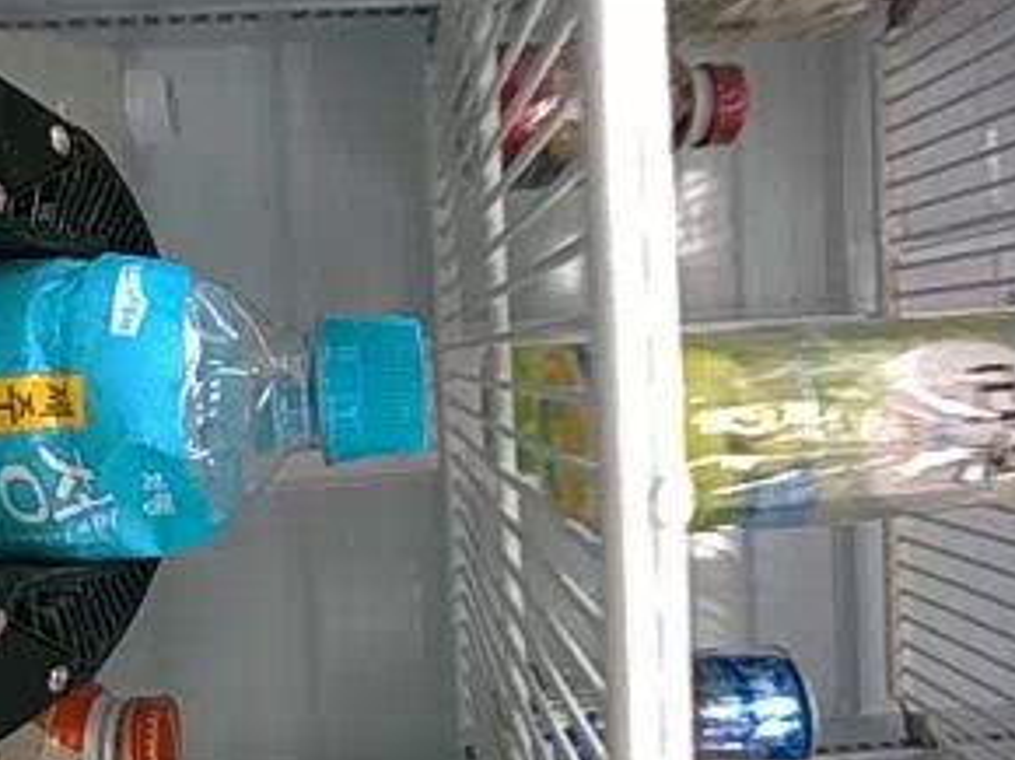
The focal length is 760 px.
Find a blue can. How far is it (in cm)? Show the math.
Pixel: (754, 695)
Opposite edges: (756, 649), (756, 758)
Apparent size = 758 − 649 = 109 px
Real size ≈ 4.5 cm
Distance = focal length × real size ÷ apparent size = 760 × 4.5 ÷ 109 = 31.4 cm
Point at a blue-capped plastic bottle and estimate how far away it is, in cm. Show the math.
Pixel: (54, 408)
Opposite edges: (97, 261), (101, 558)
Apparent size = √((101 − 97)² + (558 − 261)²) = 297 px
Real size ≈ 5.9 cm
Distance = focal length × real size ÷ apparent size = 760 × 5.9 ÷ 297 = 15.1 cm
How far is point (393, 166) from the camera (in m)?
0.47
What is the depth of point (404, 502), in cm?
48.4
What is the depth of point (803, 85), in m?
0.49
